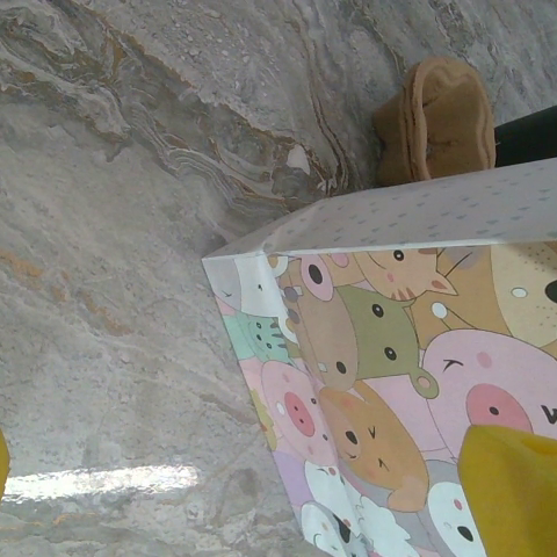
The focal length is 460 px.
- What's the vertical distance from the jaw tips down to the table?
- 14.9 cm.
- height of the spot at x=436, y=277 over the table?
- 14.0 cm.
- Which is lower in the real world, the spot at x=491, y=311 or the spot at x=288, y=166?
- The spot at x=288, y=166.
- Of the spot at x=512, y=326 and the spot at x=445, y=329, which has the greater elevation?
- The spot at x=512, y=326.
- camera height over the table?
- 22.5 cm.
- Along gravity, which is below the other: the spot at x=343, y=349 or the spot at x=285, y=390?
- The spot at x=285, y=390.
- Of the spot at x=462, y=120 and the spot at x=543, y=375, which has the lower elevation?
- The spot at x=462, y=120.
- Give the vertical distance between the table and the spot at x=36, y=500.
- 0.0 cm.
